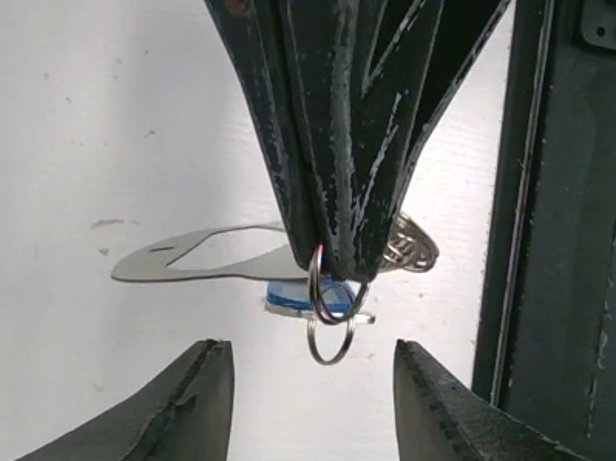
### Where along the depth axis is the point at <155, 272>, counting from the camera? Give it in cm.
38.3 cm

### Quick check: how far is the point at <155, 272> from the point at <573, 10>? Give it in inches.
12.3 in

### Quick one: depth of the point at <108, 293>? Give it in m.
0.381 m

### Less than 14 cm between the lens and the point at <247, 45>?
Yes

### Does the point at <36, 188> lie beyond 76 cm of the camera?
No

